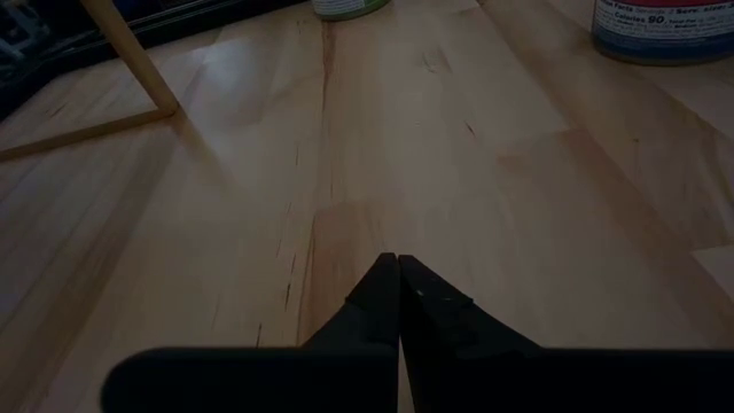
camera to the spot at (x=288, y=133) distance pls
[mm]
243 mm
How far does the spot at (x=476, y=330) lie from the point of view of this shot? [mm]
63 mm
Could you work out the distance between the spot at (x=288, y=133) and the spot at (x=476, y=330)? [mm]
206 mm
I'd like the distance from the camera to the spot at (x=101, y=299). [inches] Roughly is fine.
7 in
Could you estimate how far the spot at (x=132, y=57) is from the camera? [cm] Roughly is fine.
28 cm
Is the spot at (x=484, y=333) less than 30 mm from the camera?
No
